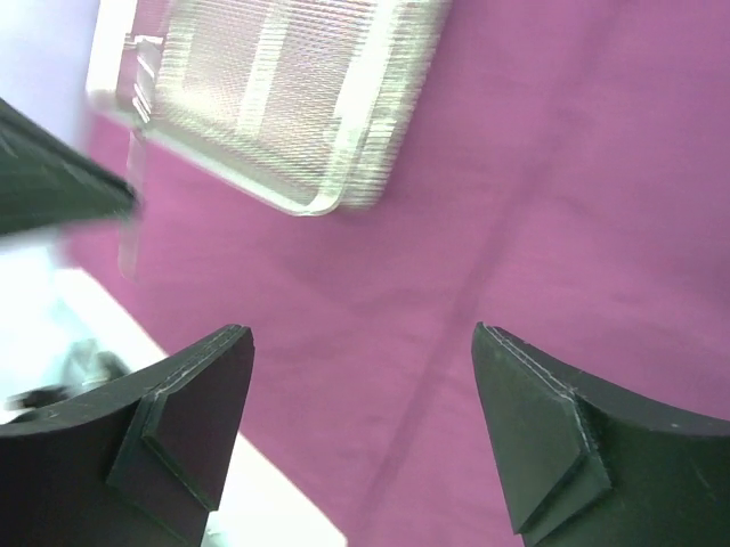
Centering the tool tip on the tray at (274, 91) calls for a sideways translation of 0.081 meters to the left.
Counting only the direction the gripper points, the tray at (274, 91) is ahead of the jaw tips by 0.325 meters.
